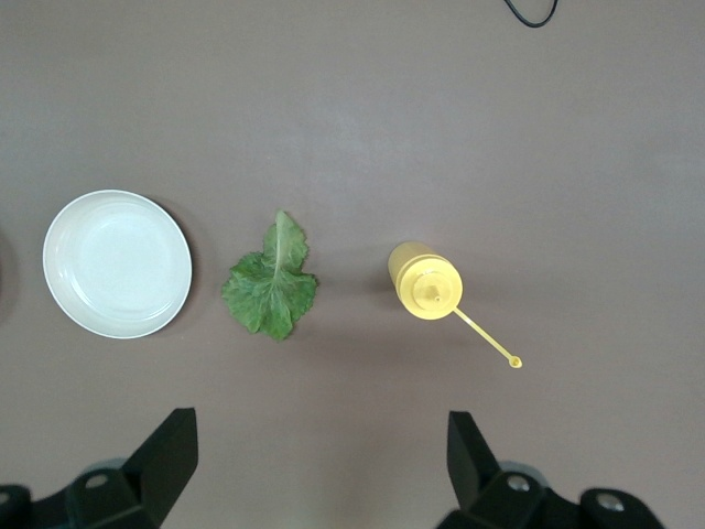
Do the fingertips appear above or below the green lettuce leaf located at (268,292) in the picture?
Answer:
Below
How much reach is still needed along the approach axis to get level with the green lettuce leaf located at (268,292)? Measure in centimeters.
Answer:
About 40.2 centimeters
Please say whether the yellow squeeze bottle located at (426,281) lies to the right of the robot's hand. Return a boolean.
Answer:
True
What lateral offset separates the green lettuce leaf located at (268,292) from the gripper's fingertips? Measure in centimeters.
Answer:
Left by 10.0 centimeters
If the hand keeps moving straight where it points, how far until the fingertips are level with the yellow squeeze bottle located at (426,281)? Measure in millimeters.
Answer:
About 245 millimeters
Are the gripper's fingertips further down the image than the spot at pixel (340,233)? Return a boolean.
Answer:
True
